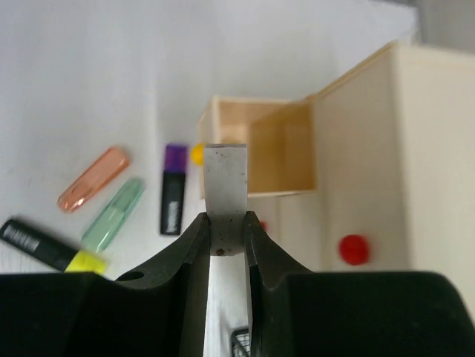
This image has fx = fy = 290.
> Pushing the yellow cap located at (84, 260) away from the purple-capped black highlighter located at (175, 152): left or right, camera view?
left
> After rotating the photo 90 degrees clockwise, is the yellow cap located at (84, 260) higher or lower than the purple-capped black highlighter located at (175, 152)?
higher
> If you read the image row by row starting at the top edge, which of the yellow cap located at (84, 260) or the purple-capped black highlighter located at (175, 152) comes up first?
the purple-capped black highlighter
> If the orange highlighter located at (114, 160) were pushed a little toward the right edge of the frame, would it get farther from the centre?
no
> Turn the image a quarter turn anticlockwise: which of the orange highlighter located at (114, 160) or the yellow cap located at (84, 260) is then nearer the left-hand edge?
the orange highlighter
